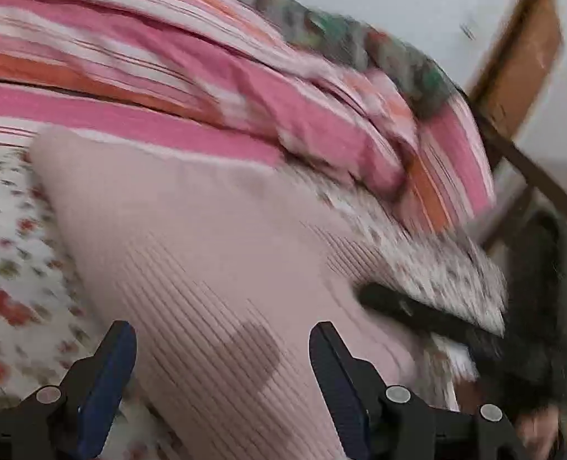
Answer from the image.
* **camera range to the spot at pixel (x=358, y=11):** 75 cm.
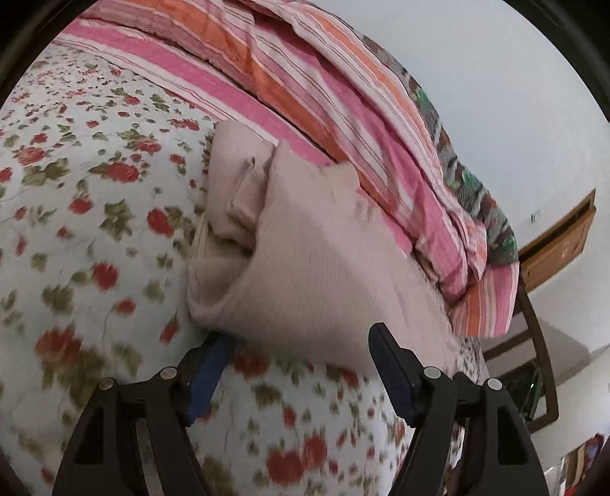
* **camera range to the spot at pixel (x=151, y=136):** 14 cm.
